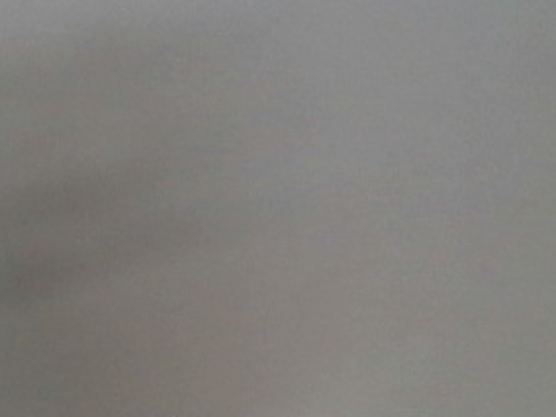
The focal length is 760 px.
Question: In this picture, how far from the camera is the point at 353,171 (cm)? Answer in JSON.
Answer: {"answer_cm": 49.9}

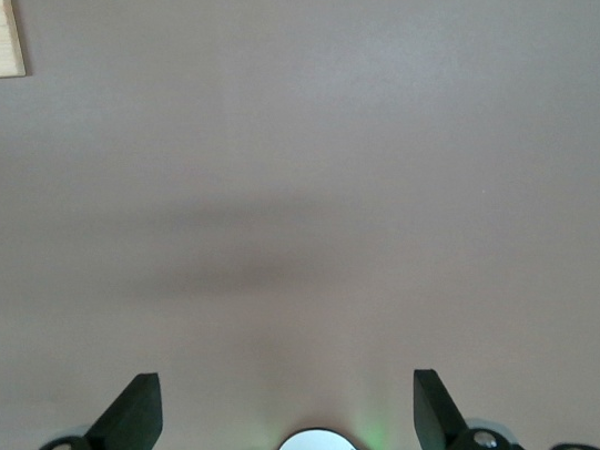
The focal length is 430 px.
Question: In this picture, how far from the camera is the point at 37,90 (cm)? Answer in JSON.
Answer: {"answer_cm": 62.0}

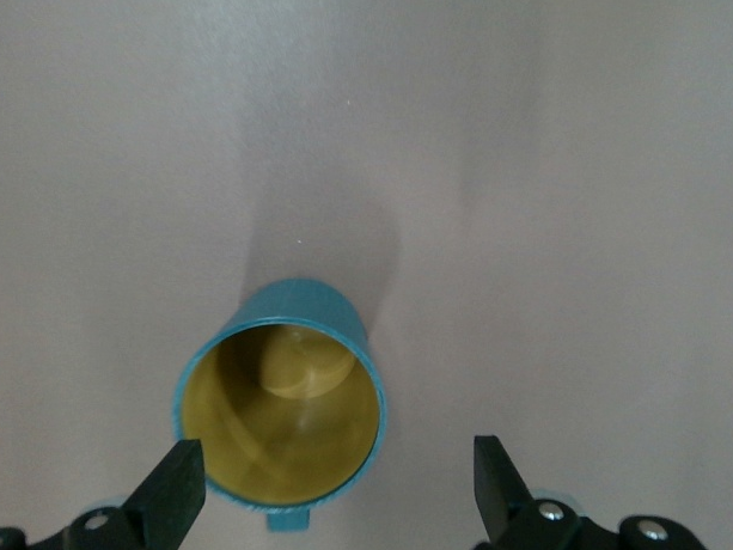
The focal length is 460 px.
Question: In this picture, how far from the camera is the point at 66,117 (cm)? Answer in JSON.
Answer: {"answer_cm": 23.5}

